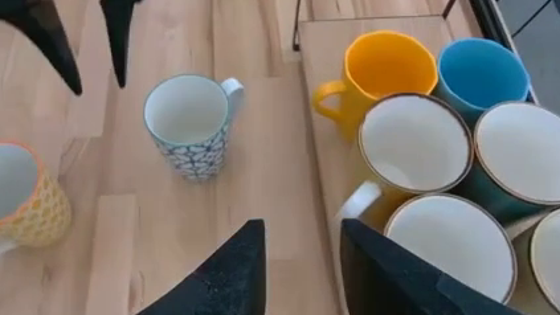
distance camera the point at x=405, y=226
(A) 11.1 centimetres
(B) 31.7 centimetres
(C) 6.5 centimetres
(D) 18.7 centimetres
B
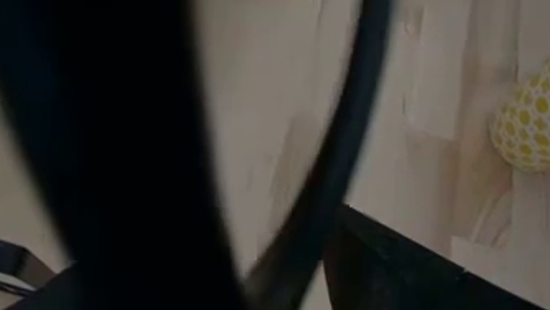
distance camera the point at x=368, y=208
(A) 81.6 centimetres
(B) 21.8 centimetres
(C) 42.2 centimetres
C
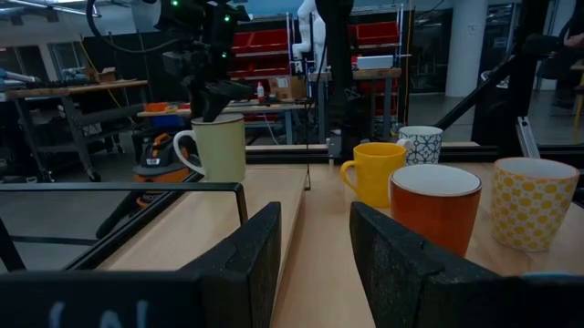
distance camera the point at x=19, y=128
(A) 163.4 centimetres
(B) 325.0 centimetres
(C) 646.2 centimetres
B
